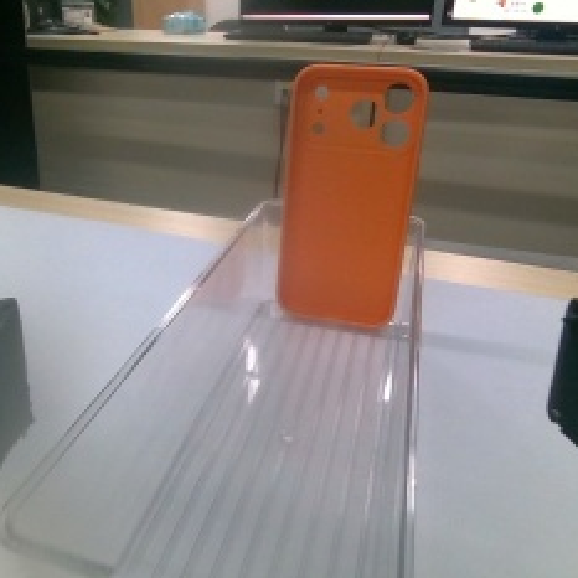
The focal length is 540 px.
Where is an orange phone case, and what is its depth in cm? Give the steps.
Location: (360, 102)
Endpoints: (331, 322), (363, 68)
Apparent span = sqrt((363 - 331)^2 + (322 - 68)^2) = 256 px
Actual span: about 15.2 cm
Depth = focal length * actual span / apparent span = 540 * 15.2 / 256 = 32.1 cm
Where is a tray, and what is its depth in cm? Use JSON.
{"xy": [229, 470], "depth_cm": 24.0}
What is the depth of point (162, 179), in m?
1.69
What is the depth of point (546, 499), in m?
0.23
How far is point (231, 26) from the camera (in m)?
1.84
